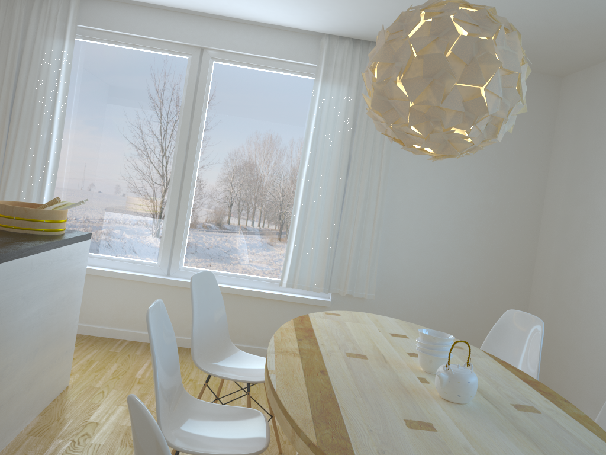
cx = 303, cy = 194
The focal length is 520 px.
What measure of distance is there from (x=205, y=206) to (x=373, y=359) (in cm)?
252

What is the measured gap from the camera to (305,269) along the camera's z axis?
425 centimetres

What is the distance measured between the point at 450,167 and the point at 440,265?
2.73 ft

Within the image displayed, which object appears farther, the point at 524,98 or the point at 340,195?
the point at 340,195

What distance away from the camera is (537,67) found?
4.33m

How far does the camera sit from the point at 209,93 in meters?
4.39

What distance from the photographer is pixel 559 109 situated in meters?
4.47

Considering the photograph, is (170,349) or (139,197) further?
(139,197)

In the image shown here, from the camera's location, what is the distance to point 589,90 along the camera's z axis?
161 inches

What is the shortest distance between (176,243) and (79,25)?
6.33 ft

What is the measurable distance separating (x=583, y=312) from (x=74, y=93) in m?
4.27

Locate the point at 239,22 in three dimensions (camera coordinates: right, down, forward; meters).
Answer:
(-0.52, -1.41, 4.31)

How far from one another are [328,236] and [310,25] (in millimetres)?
1681

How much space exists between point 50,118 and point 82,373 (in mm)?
2016

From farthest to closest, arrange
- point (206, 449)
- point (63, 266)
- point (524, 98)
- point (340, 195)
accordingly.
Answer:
1. point (340, 195)
2. point (63, 266)
3. point (524, 98)
4. point (206, 449)

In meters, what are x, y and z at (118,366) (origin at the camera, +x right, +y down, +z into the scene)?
(-1.29, 1.20, 3.66)

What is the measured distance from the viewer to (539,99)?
14.7 ft

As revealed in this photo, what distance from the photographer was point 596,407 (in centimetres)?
346

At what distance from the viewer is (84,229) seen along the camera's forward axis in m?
4.33

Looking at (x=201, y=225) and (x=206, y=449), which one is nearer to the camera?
(x=206, y=449)

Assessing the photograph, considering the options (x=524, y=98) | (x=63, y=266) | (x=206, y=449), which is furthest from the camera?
(x=63, y=266)

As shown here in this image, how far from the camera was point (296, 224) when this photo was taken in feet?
14.0

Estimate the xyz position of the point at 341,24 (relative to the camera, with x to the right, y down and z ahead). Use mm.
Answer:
(291, -1293, 3993)
